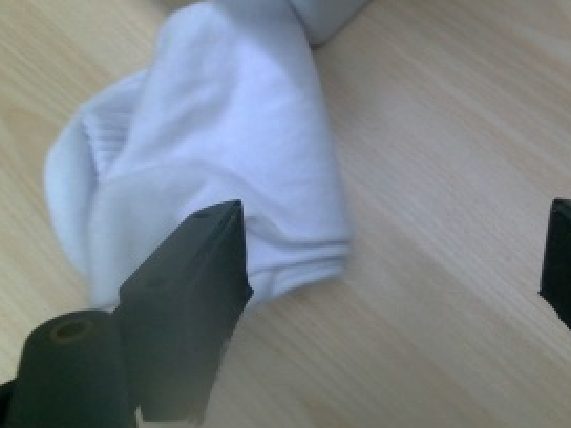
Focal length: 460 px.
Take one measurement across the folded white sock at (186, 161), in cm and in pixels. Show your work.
True size ≈ 9.8 cm
Endpoints: (44, 192), (329, 130)
Size in pixels = √((329 − 44)² + (192 − 130)²) = 292 px
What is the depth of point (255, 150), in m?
0.139
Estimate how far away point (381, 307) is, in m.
0.163
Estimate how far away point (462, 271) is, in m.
0.166
